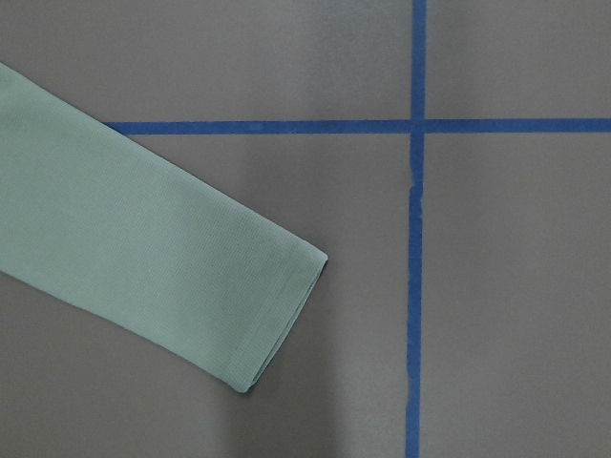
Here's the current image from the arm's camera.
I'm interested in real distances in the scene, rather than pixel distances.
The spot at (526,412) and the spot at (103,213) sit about 35.3 centimeters from each other.
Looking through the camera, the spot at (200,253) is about 34.3 centimeters away.
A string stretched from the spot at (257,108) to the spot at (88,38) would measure 15.0 centimeters.
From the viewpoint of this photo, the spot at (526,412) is 31.7 centimeters away.
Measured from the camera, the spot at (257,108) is 33.9 centimeters away.
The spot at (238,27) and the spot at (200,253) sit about 17.7 centimeters from each other.
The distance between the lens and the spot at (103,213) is 35.1 centimeters.
